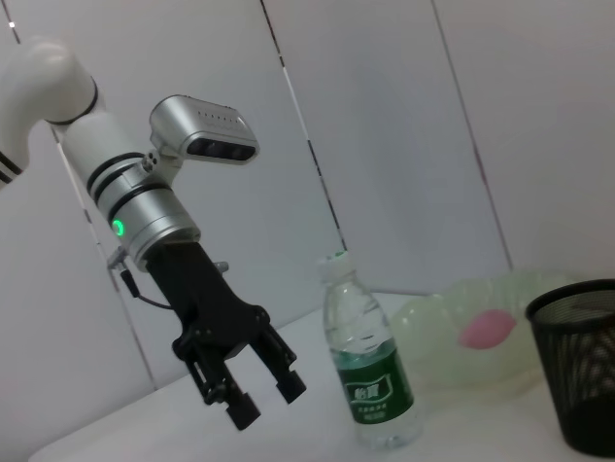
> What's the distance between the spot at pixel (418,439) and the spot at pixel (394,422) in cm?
2.9
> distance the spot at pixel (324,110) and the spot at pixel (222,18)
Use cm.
23.3
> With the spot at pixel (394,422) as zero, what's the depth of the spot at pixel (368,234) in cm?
49.8
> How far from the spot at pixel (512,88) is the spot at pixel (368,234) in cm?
42.1
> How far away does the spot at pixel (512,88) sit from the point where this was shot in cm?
65.2
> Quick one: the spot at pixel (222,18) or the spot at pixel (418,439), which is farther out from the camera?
spot at pixel (222,18)
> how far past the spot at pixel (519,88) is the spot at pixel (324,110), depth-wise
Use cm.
35.2
